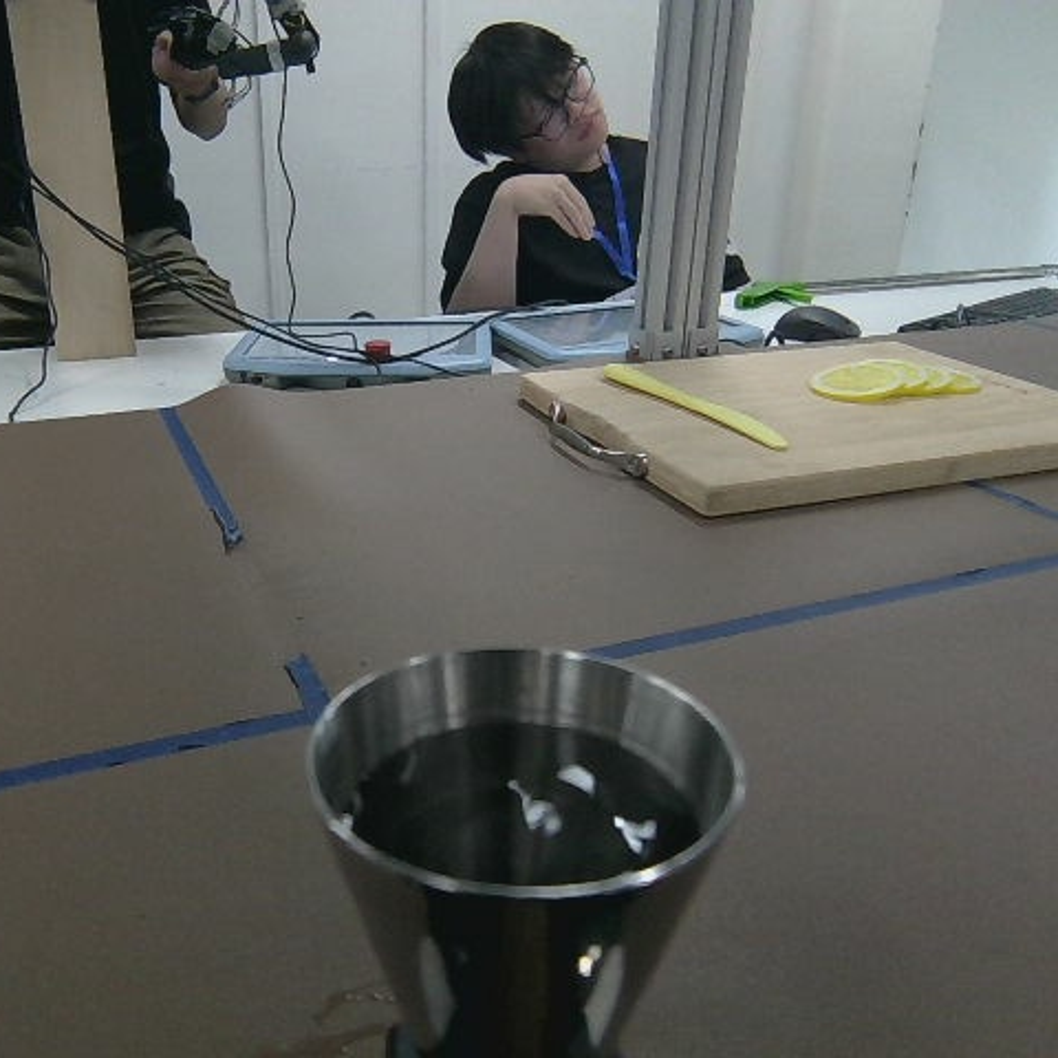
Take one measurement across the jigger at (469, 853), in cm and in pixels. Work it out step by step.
Real size ≈ 6.4 cm
Edges: (336, 853), (710, 853)
Apparent size = 710 - 336 = 374 px
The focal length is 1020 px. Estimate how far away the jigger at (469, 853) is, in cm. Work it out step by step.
Distance from the camera = focal length × real size / apparent size = 1020 × 6.4 / 374 = 17.5 cm
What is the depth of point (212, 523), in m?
0.524
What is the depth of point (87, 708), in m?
0.368
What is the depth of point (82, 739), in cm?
35.1
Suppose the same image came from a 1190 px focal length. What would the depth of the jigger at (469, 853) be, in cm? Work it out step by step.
Distance from the camera = focal length × real size / apparent size = 1190 × 6.4 / 374 = 20.4 cm
